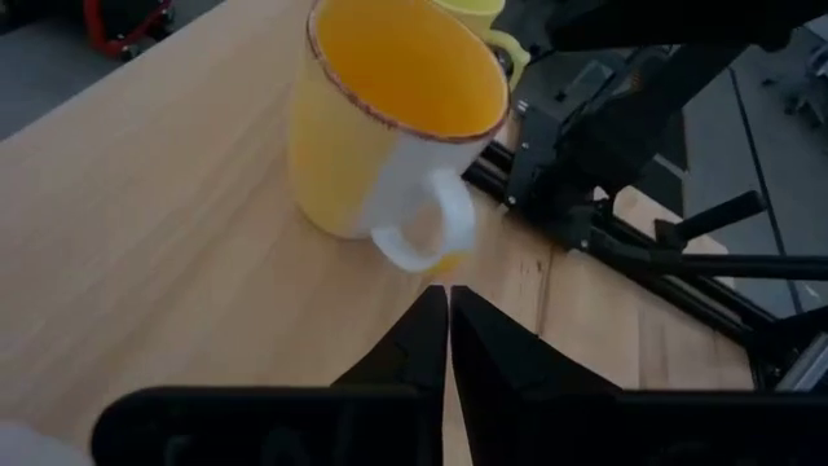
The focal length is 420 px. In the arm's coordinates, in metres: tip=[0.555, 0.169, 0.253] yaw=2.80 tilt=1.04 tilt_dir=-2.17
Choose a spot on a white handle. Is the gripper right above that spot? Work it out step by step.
White handle: at (424, 232)
Going straight down, the gripper lands at: (352, 405)
Error right in the image ≈ 0.033 m
Error up in the image ≈ 0.101 m
Image right, in the arm's axes = (cos(yaw), sin(yaw)) = (cos(2.80), sin(2.80)) = (-0.942, 0.335)
Image up, in the arm's axes = (-sin(yaw), cos(yaw)) = (-0.335, -0.942)
Move = error right × image right + error up × image up = 0.033 × (-0.942, 0.335) + 0.101 × (-0.335, -0.942) = (-0.065, -0.084) m
Target = tip + move = (0.555, 0.169) + (-0.065, -0.084) = (0.490, 0.085) m
Distance to move = √((-0.065)² + (-0.084)²) = 0.106 m
Lined up (within 0.02 m)? 0.106 ≥ 0.02, so no
